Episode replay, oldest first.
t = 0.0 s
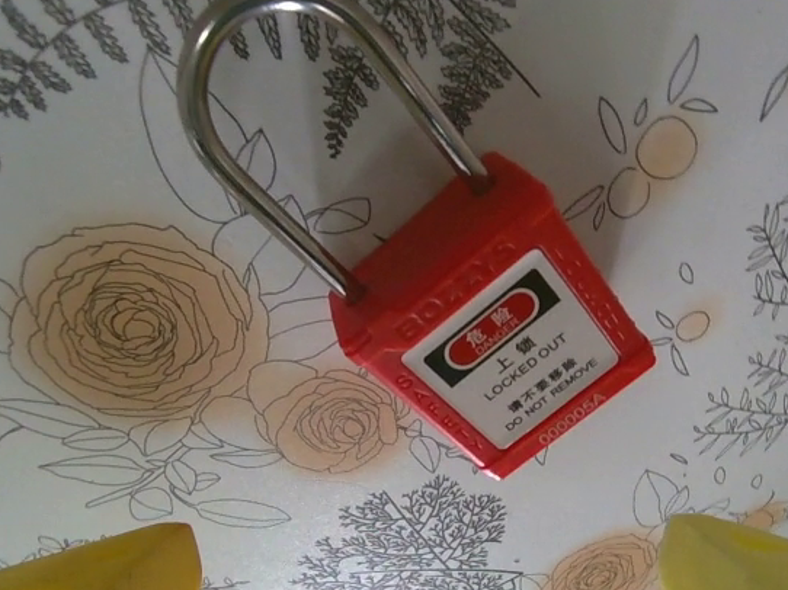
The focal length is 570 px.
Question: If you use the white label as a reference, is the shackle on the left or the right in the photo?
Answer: Left

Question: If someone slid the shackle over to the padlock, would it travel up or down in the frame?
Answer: Down

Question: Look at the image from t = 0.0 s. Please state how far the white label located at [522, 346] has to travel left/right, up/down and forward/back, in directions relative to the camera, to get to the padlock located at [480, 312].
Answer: 8 millimeters to the left, 5 millimeters up and 5 millimeters back

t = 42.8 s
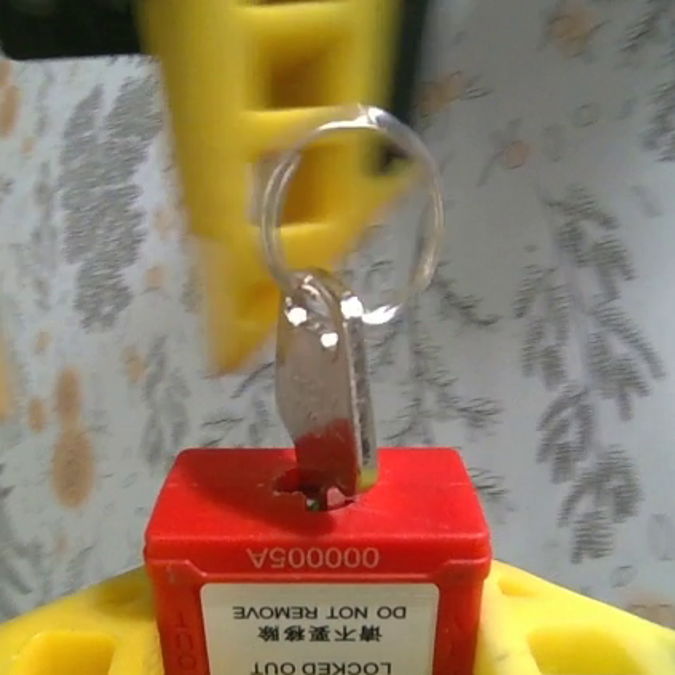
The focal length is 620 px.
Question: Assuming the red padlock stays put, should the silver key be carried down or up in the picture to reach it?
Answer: Down

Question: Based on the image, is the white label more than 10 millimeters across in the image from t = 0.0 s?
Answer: Yes

